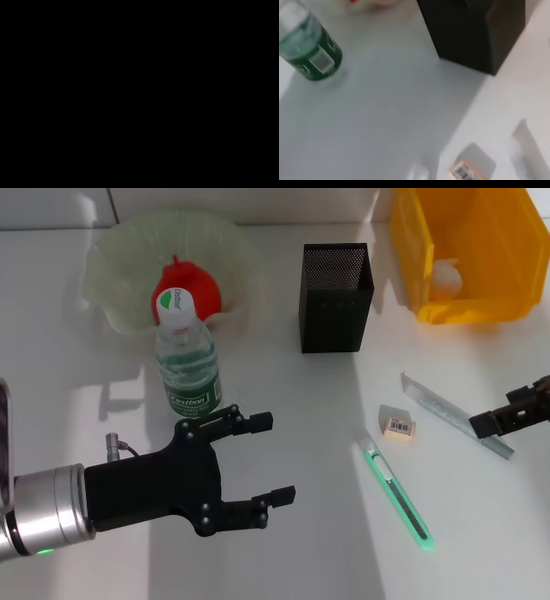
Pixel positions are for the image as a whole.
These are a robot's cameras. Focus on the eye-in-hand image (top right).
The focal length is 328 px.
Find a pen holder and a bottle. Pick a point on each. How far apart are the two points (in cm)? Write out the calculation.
Pen holder: at (479, 17), depth: about 28.0 cm
Bottle: at (295, 33), depth: about 35.0 cm
Gap across the image: about 17.4 cm
Depth gap = 35.0 - 28.0 = 7.0 cm
Distance = sqrt(gap across the image^2 + depth gap^2) = sqrt(17.4^2 + 7.0^2) = 18.8 cm
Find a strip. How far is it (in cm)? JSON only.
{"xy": [531, 158], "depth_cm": 30.9}
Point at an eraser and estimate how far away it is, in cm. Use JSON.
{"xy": [468, 175], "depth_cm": 31.1}
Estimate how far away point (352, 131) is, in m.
0.394
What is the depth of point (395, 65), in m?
0.417
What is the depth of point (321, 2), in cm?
53.0
